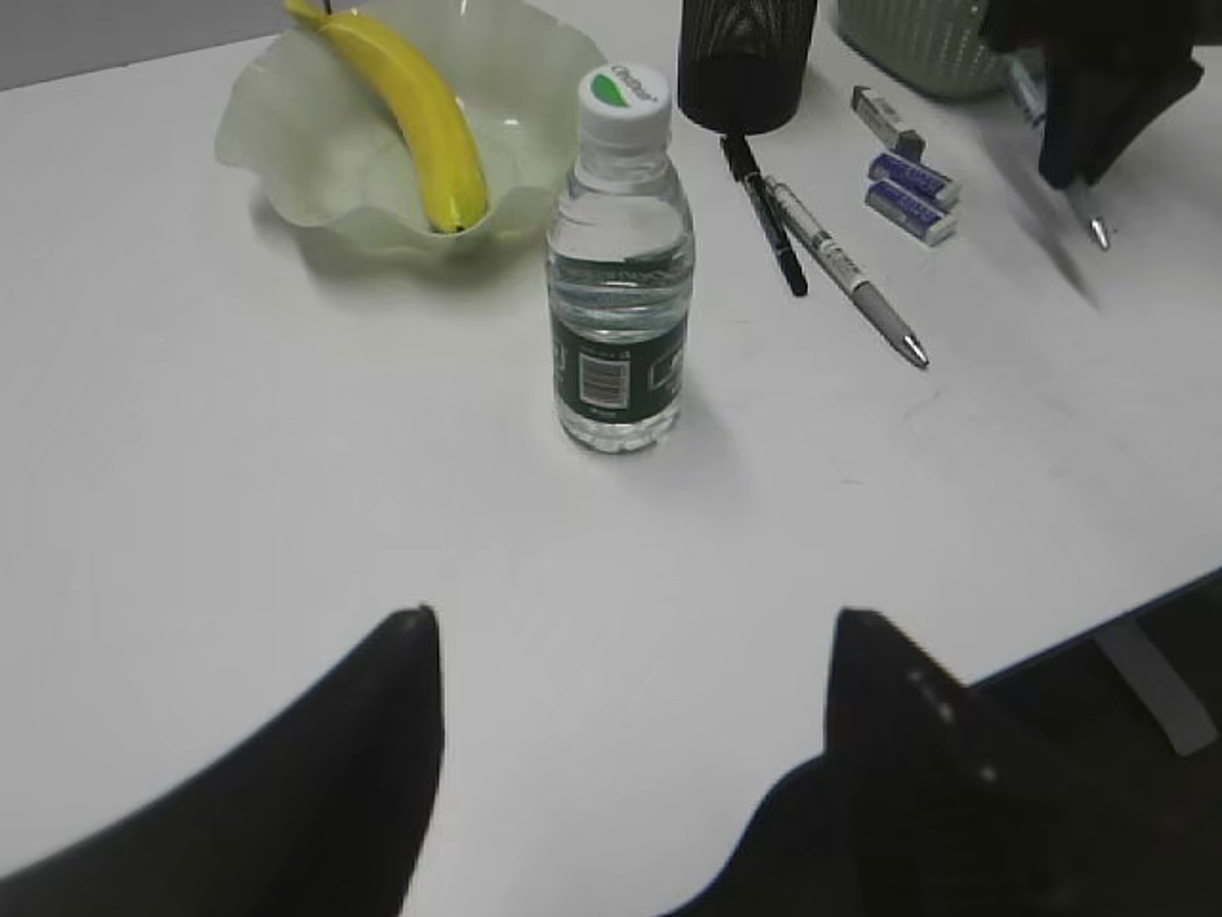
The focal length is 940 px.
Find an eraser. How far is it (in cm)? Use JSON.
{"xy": [913, 214], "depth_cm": 51.4}
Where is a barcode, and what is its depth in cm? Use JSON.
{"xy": [604, 381], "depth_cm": 38.4}
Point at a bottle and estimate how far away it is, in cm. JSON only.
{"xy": [621, 239], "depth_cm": 33.5}
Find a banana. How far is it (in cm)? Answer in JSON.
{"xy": [401, 75], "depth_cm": 53.2}
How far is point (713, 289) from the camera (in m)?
0.49
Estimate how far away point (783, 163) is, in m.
0.56
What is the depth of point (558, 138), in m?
0.55
